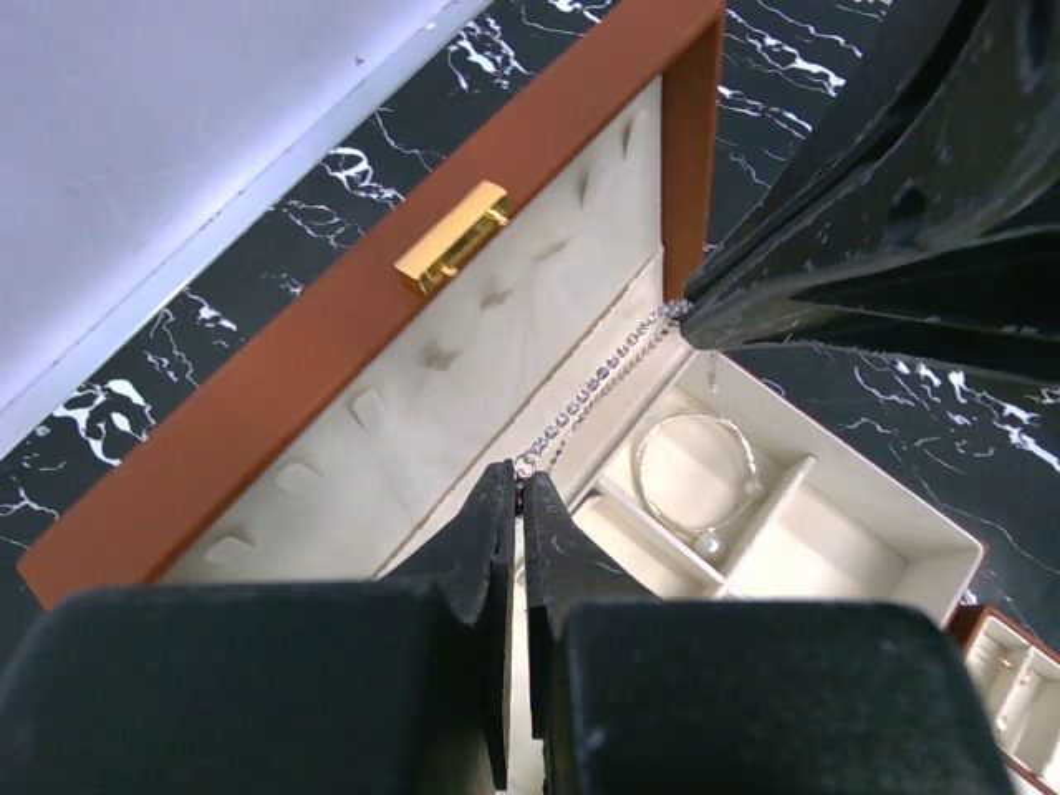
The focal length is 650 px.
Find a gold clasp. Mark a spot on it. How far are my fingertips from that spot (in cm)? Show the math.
Where the fingertips would meet: at (524, 487), depth ≈ 14.9 cm
Gold clasp: at (476, 219), depth ≈ 15.2 cm
Ahead = object depth - fingertip depth = 15.2 - 14.9 = 0.3 cm
Right of the fingertips ≈ -1.1 cm
Down from the fingertips ≈ -6.3 cm
Total distance = √(ahead² + right² + down²) = √(0.3² + (-1.1)² + (-6.3)²) = 6.4 cm
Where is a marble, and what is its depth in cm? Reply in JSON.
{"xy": [973, 443], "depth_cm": 38.4}
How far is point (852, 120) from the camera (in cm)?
10.1
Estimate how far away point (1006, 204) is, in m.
0.07
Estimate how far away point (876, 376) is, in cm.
39.6
